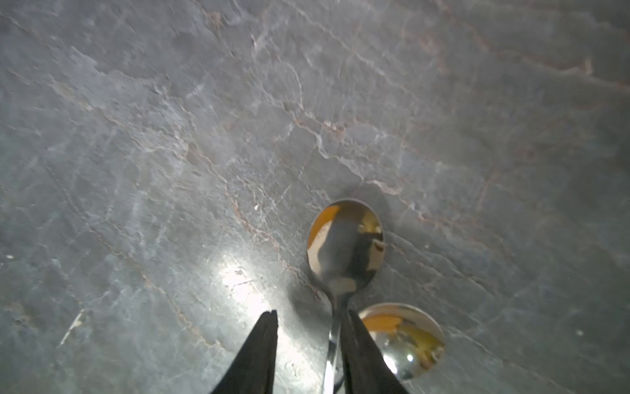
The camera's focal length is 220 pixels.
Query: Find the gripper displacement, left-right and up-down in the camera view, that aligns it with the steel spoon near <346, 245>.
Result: right: 16 mm / up: 26 mm
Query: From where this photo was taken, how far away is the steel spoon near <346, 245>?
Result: ~97 mm
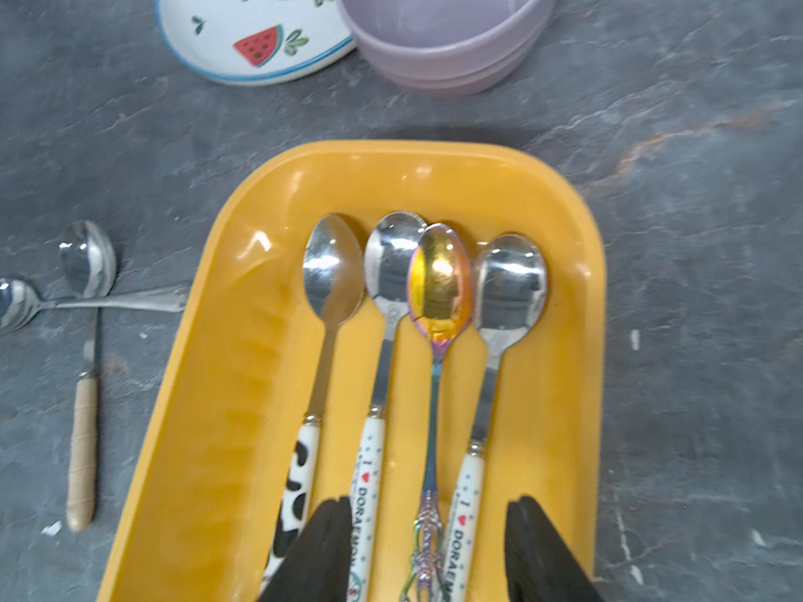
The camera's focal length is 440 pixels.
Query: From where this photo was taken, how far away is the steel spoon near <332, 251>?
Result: ~226 mm
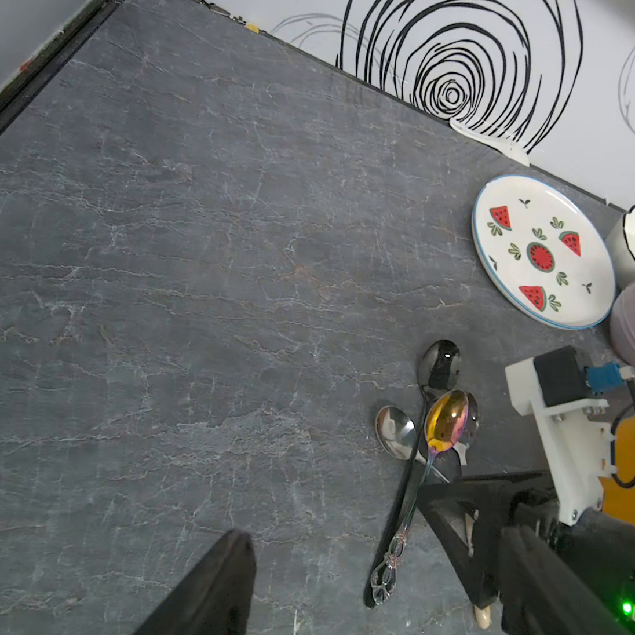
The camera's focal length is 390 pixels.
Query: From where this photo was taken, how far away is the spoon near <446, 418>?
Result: ~335 mm
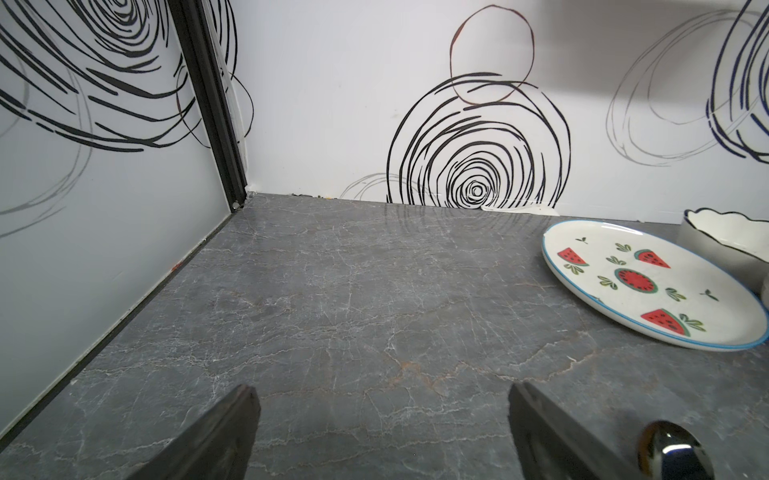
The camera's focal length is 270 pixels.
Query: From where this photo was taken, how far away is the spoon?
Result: ~169 mm
